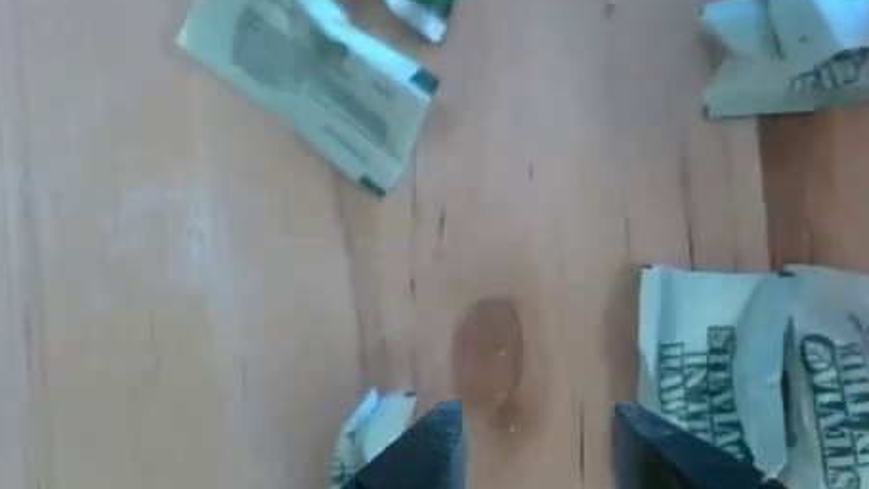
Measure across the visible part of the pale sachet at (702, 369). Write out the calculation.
Actual size: about 3.0 cm
Endpoints: (641, 368), (780, 372)
Size in the image = sqrt((780 - 641)^2 + (372 - 368)^2) = 139 px
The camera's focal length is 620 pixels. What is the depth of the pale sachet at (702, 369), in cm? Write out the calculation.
Depth = focal length * actual size / size in the image = 620 * 3.0 / 139 = 13.4 cm
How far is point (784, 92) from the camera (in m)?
0.13
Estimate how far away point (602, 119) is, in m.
0.14
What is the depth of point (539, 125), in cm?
14.4
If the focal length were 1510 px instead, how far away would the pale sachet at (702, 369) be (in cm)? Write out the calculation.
Depth = focal length * actual size / size in the image = 1510 * 3.0 / 139 = 32.6 cm
